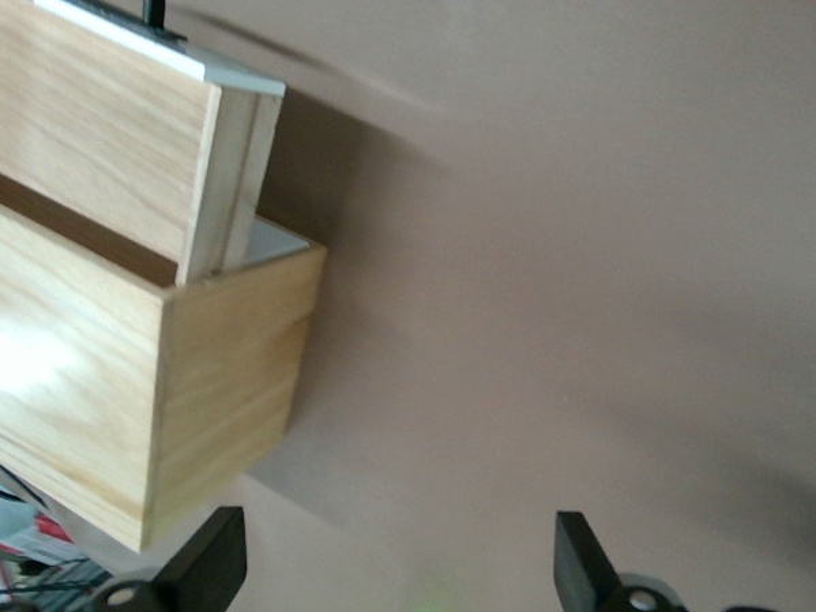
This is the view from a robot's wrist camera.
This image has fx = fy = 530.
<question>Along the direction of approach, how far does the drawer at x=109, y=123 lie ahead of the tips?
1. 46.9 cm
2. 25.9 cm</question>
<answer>2</answer>
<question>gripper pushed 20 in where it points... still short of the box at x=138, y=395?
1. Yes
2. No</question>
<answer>2</answer>
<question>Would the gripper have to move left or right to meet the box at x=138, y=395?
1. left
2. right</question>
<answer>1</answer>
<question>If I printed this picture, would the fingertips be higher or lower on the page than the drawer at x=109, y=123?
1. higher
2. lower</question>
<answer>2</answer>
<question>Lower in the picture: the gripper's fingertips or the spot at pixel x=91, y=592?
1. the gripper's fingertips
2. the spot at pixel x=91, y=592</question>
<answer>2</answer>
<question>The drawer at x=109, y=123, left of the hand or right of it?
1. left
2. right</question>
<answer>1</answer>
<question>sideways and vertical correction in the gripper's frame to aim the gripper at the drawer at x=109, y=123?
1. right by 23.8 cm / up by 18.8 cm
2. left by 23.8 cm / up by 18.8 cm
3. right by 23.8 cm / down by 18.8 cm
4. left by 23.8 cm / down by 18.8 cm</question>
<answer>2</answer>
